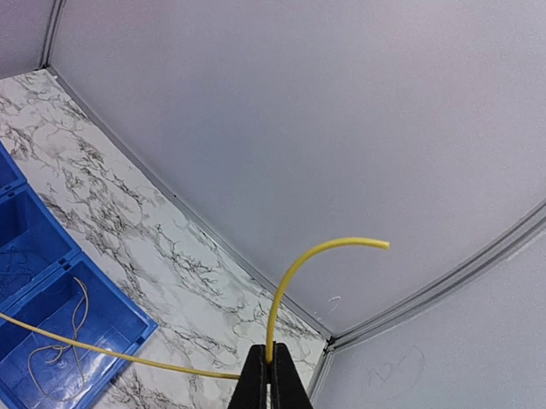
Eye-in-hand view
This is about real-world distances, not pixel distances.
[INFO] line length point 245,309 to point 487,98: 0.59 m
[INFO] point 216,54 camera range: 0.51 m
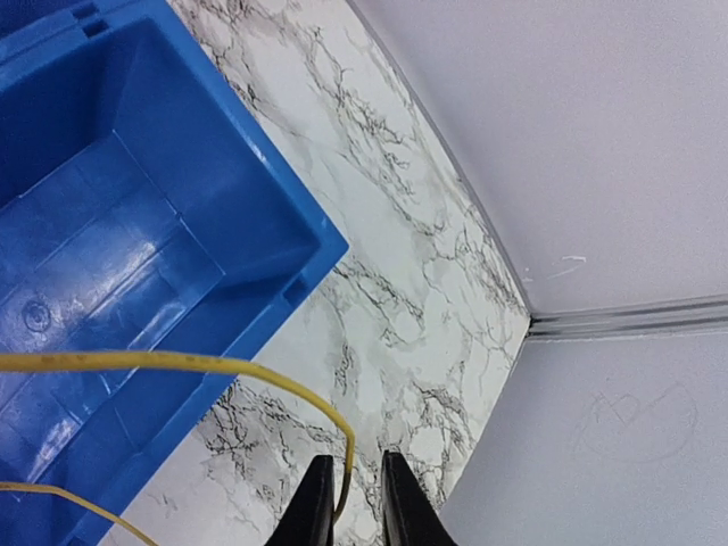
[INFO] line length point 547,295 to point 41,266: 0.59 m
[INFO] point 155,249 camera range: 0.22 m
